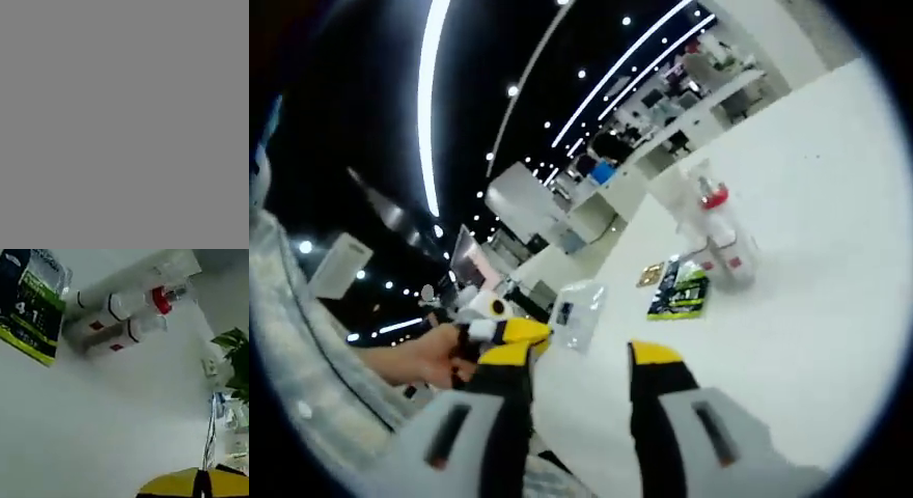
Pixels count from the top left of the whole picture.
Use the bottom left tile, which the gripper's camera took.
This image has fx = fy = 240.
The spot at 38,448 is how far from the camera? Roughly 0.227 m
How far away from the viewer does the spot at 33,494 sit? Roughly 0.201 m
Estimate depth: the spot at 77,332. Roughly 0.300 m
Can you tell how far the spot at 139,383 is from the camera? Roughly 0.461 m
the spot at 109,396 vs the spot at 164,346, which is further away The spot at 164,346
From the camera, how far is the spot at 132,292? Roughly 0.258 m
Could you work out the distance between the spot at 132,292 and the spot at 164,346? Roughly 0.393 m
